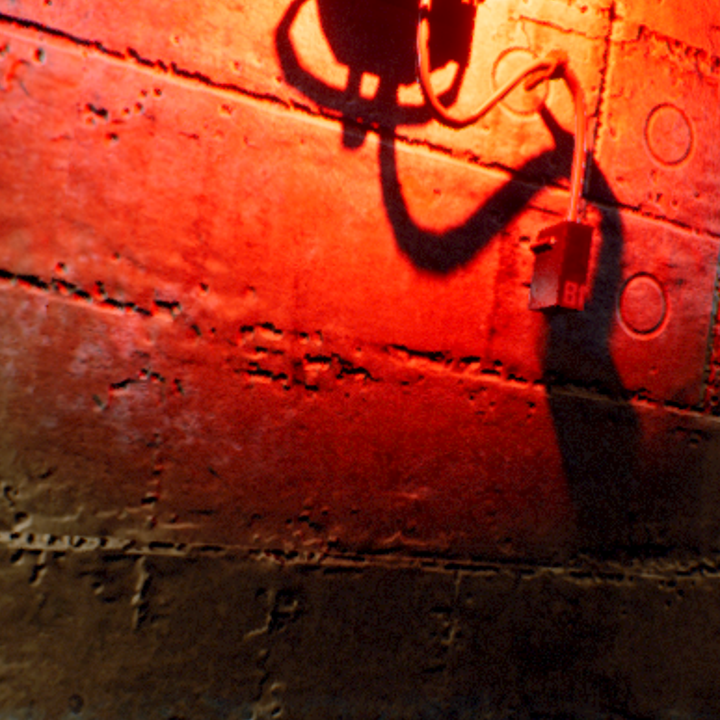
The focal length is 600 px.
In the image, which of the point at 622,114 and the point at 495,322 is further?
the point at 622,114

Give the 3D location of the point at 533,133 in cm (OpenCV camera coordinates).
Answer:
(30, -39, 107)

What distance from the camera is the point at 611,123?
1.13 m

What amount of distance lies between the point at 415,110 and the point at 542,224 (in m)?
0.29

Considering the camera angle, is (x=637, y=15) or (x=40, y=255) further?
(x=637, y=15)

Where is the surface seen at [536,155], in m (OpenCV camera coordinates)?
(0.31, -0.35, 1.07)

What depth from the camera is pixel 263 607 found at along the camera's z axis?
88cm

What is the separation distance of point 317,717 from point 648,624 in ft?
2.16

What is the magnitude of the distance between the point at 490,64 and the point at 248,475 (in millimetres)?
792

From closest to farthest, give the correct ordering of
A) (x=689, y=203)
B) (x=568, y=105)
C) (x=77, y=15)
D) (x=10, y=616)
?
(x=10, y=616) → (x=77, y=15) → (x=568, y=105) → (x=689, y=203)

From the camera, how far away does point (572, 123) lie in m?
1.10

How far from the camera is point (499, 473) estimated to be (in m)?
1.03

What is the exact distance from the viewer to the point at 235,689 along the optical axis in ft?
2.83

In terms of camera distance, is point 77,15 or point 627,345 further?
point 627,345

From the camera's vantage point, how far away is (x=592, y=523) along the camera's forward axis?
1089 mm

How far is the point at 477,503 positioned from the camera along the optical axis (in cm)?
101

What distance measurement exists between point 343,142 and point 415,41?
0.17 m

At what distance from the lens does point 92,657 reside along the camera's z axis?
2.62ft

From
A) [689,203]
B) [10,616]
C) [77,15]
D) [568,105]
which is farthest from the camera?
[689,203]

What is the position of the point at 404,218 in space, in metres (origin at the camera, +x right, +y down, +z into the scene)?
(0.07, -0.23, 0.98)

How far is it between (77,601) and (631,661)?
989 mm

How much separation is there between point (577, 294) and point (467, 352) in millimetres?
197

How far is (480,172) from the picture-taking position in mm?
1034
